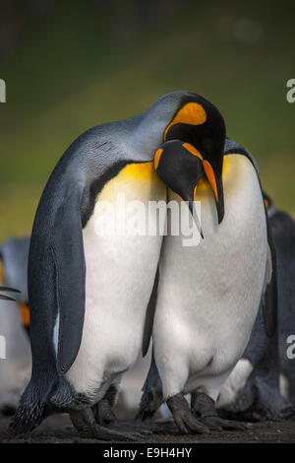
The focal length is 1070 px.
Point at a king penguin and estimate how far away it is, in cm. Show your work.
Position in the image: (94, 269)
Edges: (62, 411), (162, 98)
Size in the image = √((162 − 62)² + (411 − 98)²) = 329 px
Actual size ≈ 73.0 cm
Distance = focal length × actual size ÷ size in the image = 1070 × 73.0 ÷ 329 = 237.4 cm
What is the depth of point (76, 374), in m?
2.340
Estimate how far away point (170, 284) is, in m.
2.458
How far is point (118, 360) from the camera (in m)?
2.369
